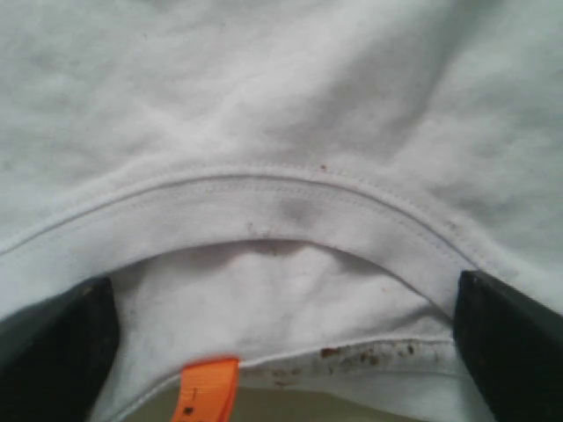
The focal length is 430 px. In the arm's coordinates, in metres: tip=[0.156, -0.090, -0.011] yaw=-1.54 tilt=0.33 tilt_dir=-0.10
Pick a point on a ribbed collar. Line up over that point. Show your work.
Ribbed collar: pixel (265, 207)
Spot straight below the gripper: (285, 306)
Error right in the image: about -0.006 m
Error up in the image: about 0.027 m
Image right, in the arm's axes = (cos(yaw), sin(yaw)) = (cos(-1.54), sin(-1.54)) = (0.031, -1.000)
Image up, in the arm's axes = (-sin(yaw), cos(yaw)) = (1.000, 0.031)
Move = error right * image right + error up * image up = -0.006 * (0.031, -1.000) + 0.027 * (1.000, 0.031) = (0.027, 0.007) m
Goal = tip + move = (0.156, -0.090) + (0.027, 0.007) = (0.183, -0.083) m
Distance to move = sqrt(0.027^2 + 0.007^2) = 0.028 m
Already lined up (within 0.02 m)? 0.028 >= 0.02, so no
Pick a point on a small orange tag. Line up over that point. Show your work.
Small orange tag: pixel (209, 389)
Spot straight below the gripper: (285, 306)
Error right in the image: about -0.019 m
Error up in the image: about -0.015 m
Image right, in the arm's axes = (cos(yaw), sin(yaw)) = (cos(-1.54), sin(-1.54)) = (0.031, -1.000)
Image up, in the arm's axes = (-sin(yaw), cos(yaw)) = (1.000, 0.031)
Move = error right * image right + error up * image up = -0.019 * (0.031, -1.000) + (-0.015) * (1.000, 0.031) = (-0.016, 0.019) m
Goal = tip + move = (0.156, -0.090) + (-0.016, 0.019) = (0.140, -0.071) m
Distance to move = sqrt((-0.016)^2 + 0.019^2) = 0.025 m
Already lined up (within 0.02 m)? 0.025 >= 0.02, so no
